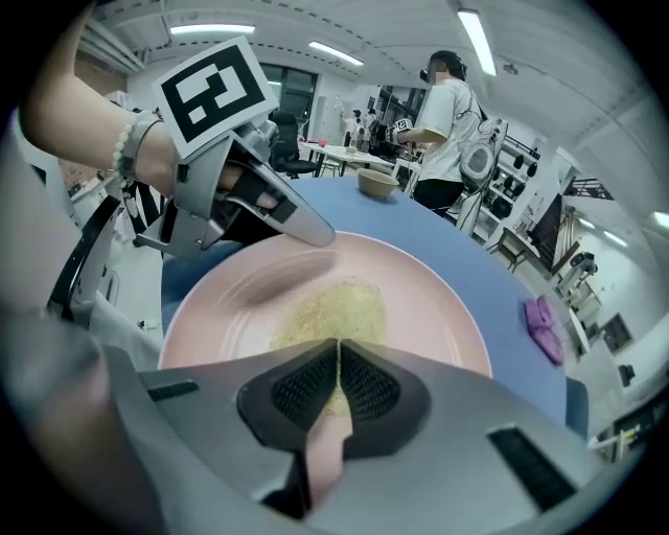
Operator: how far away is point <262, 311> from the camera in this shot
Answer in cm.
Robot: 12.6 cm
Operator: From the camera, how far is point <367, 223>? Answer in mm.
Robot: 280 mm
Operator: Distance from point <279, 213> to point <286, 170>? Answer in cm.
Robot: 190.8 cm
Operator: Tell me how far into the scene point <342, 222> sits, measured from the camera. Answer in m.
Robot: 0.265 m
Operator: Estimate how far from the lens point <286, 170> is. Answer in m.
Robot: 1.624 m
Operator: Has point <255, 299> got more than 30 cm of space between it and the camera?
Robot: no
